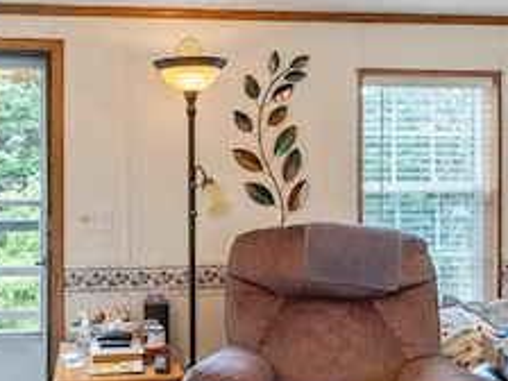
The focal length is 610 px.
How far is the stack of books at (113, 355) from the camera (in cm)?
263.1
